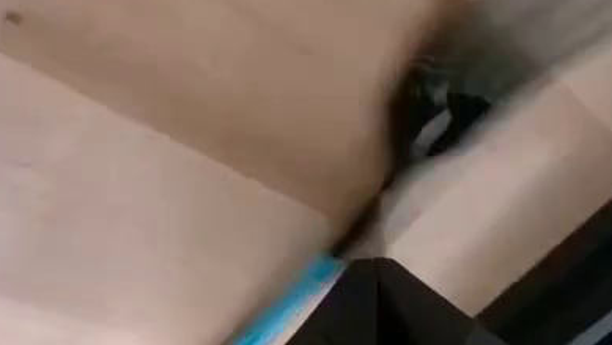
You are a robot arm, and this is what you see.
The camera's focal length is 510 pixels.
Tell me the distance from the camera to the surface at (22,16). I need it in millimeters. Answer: 67
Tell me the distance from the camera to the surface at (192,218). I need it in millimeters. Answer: 90
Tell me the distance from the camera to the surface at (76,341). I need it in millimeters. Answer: 103
